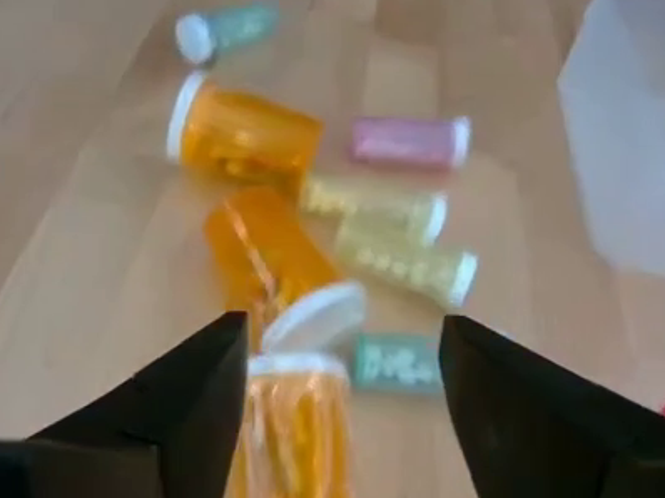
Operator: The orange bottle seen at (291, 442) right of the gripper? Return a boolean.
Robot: False
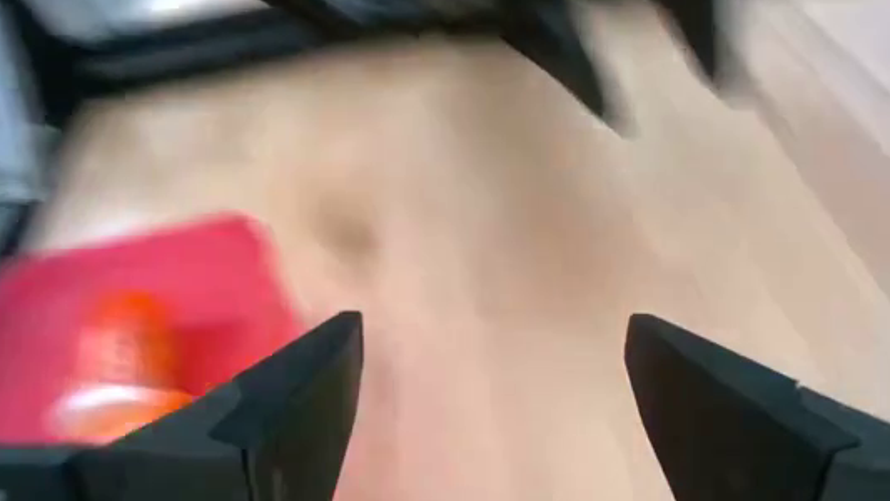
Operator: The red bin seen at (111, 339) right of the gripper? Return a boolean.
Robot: False
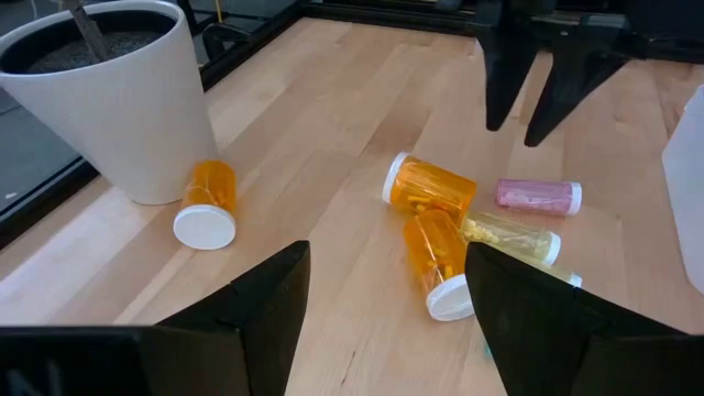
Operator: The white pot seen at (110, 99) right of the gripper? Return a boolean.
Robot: False
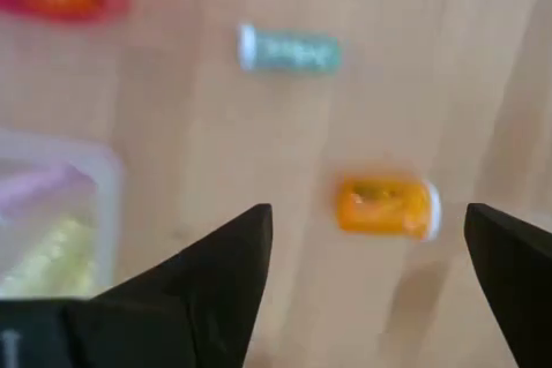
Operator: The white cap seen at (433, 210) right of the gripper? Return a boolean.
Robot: True
